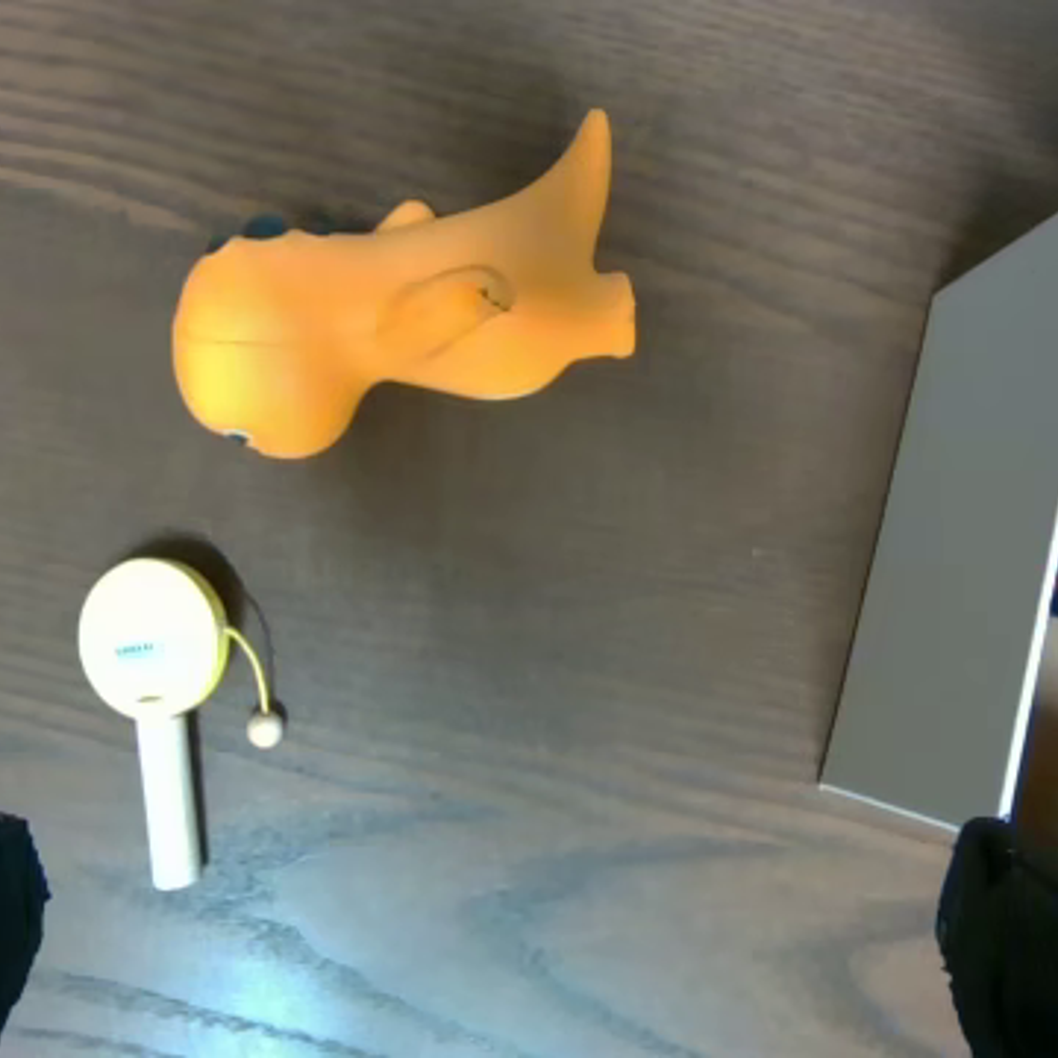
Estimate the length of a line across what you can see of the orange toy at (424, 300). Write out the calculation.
Actual span ≈ 13.1 cm
Edge pixels: (180, 387), (595, 241)
Span in the image = √((595 - 180)² + (387 - 241)²) = 440 px
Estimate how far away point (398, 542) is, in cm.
32.5
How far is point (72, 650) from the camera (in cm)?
31.2
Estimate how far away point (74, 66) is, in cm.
33.7
